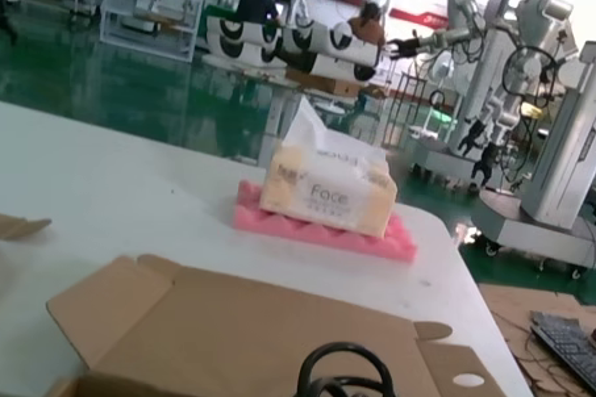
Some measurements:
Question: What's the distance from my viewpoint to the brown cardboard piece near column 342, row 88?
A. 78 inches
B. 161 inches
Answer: A

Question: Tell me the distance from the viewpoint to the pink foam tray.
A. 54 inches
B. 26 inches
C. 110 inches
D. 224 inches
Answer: B

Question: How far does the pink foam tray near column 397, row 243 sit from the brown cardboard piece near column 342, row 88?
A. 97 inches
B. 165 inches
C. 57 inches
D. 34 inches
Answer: C

